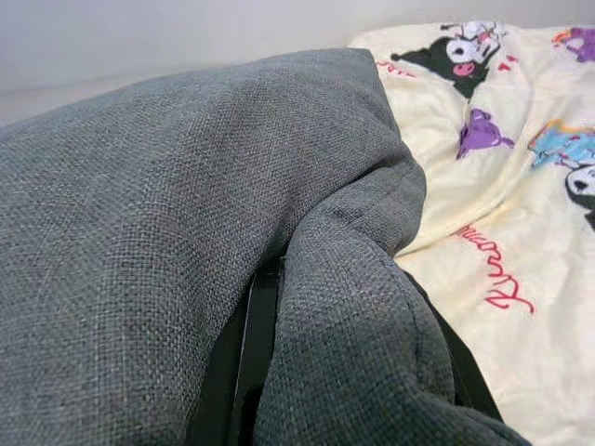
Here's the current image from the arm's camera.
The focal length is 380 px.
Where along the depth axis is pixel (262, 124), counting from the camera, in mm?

108 mm

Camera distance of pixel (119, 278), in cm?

6.8 cm

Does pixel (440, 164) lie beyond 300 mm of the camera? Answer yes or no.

yes

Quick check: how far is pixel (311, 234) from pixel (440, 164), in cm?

48.6 cm

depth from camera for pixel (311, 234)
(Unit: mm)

89 mm

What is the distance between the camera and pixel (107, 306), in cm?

6.6 cm

